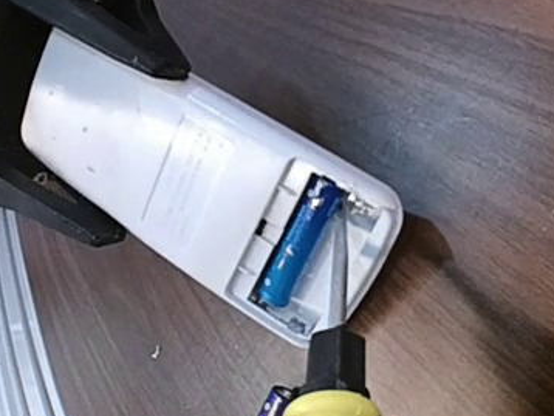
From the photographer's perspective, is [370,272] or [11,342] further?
[11,342]

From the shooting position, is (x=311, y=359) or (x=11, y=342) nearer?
(x=311, y=359)

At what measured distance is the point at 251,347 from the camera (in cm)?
18.0

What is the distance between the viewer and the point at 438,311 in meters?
0.138

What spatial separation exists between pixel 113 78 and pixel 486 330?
127 mm

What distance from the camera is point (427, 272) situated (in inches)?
5.65

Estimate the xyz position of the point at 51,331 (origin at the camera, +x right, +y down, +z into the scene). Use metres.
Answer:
(-0.135, 0.075, 0.291)

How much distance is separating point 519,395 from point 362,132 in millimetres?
98

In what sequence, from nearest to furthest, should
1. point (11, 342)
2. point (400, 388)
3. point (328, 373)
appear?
point (328, 373)
point (400, 388)
point (11, 342)

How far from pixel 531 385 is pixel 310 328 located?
0.221ft

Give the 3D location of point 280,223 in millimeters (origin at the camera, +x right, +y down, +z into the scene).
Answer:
(1, 4, 147)

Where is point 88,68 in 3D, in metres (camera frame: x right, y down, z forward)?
(-0.059, -0.042, 0.151)

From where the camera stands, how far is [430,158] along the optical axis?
0.500 feet

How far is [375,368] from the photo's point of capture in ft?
0.478

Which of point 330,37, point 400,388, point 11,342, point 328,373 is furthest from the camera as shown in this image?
point 11,342

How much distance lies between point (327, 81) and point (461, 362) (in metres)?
0.113

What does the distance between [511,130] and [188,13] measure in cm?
20.9

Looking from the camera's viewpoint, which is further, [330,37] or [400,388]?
[330,37]

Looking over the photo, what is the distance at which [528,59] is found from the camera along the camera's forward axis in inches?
5.41

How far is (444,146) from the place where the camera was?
15.0 centimetres

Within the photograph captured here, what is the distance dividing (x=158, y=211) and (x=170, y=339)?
0.077 meters

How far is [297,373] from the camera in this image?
0.164m

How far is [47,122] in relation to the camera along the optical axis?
16.2 cm
